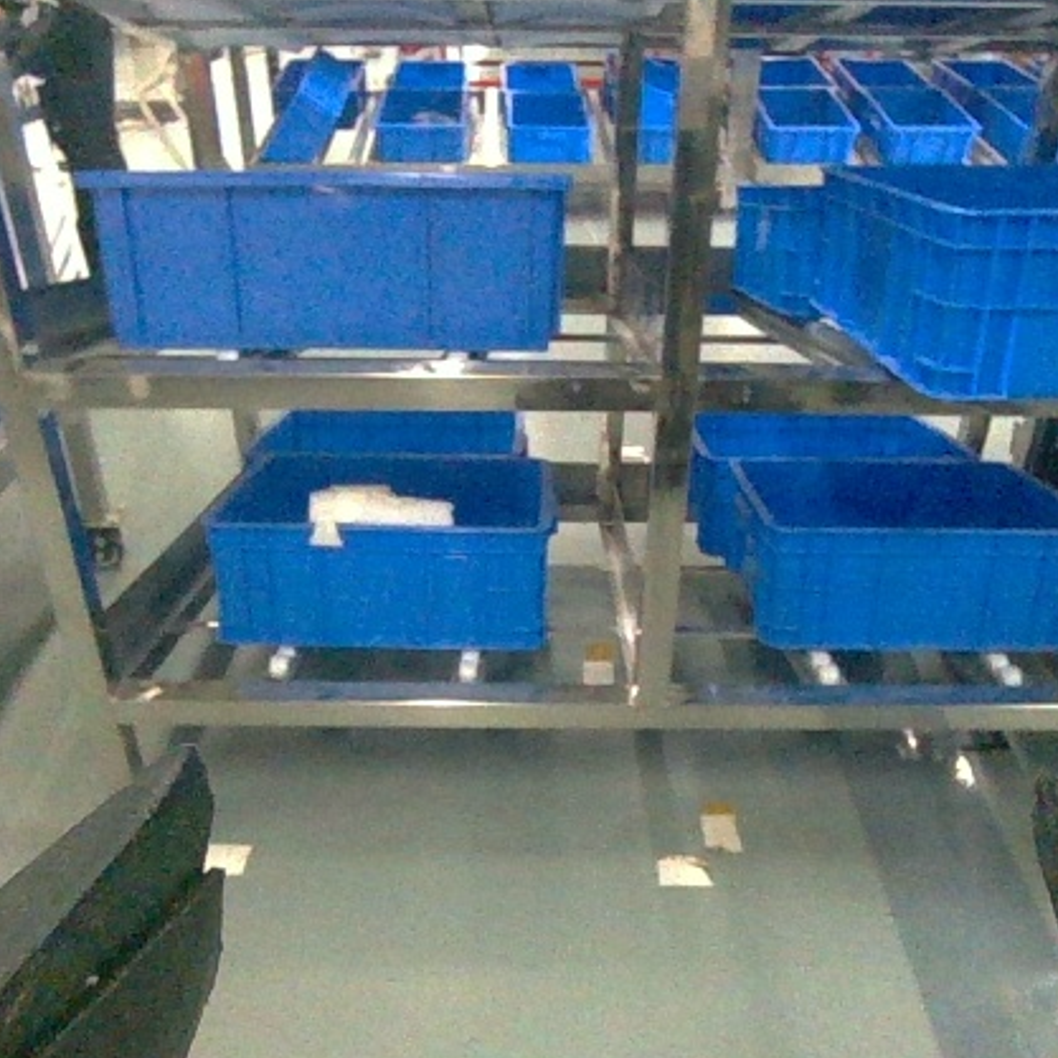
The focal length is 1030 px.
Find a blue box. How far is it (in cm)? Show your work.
Location: (465, 584)
Endpoints: (211, 553), (546, 553)
Size in pixels = 546 − 211 = 335 px
Actual size ≈ 40.6 cm
Distance from the camera = focal length × actual size / size in pixels = 1030 × 40.6 / 335 = 124.8 cm
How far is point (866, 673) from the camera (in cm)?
137.0
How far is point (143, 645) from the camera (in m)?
1.327
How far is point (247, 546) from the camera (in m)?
1.240
